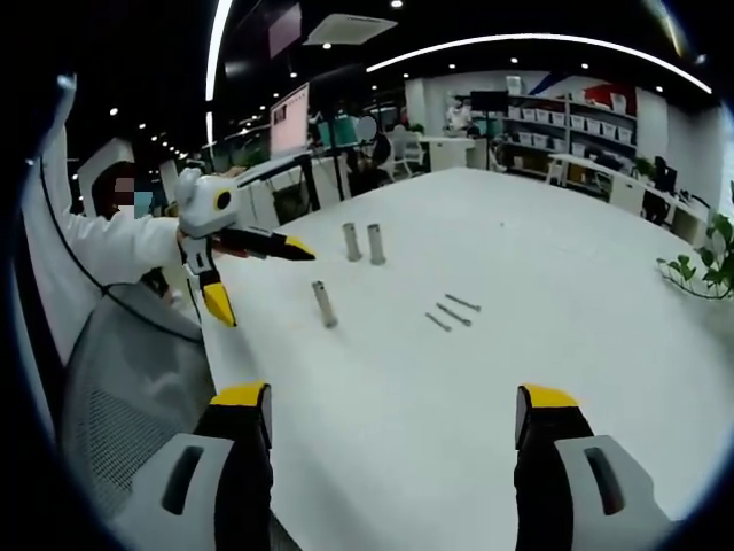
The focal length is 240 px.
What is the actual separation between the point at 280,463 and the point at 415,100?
6376 millimetres

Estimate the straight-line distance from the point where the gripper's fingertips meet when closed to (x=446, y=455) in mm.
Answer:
94

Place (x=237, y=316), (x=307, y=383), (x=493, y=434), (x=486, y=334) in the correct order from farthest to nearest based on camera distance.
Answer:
(x=237, y=316) > (x=486, y=334) > (x=307, y=383) > (x=493, y=434)

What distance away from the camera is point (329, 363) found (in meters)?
0.247

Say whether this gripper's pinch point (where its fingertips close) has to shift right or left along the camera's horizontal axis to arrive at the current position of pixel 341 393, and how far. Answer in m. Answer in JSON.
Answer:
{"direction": "left", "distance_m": 0.042}

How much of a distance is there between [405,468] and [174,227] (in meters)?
0.365

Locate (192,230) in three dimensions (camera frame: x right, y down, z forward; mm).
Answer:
(-218, -59, 215)

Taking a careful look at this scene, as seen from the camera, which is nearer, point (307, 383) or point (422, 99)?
point (307, 383)

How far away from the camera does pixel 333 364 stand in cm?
24.6

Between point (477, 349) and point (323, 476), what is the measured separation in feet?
0.634

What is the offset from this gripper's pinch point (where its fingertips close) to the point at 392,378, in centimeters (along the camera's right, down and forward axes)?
(0.7, 3.2, 9.8)

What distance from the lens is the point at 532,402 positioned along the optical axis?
84mm

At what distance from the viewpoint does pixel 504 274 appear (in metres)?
0.335

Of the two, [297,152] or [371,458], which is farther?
[297,152]

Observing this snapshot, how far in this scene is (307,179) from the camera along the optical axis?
2.929 ft

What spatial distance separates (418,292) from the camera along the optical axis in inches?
12.90

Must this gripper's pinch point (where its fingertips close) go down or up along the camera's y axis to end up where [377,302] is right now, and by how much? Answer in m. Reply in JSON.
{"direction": "up", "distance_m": 0.034}

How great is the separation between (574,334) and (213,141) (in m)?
5.880

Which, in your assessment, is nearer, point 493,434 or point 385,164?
point 493,434

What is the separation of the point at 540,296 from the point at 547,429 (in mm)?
271

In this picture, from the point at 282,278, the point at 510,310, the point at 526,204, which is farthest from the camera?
the point at 526,204

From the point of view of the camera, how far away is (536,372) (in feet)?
0.647

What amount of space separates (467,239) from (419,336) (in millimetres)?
256

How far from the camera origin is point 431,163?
10.500ft

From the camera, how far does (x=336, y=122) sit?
5.416 ft

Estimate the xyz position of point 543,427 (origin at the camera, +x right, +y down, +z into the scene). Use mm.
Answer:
(64, 57, 67)

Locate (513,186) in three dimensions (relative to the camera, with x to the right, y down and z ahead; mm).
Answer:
(479, -345, 746)
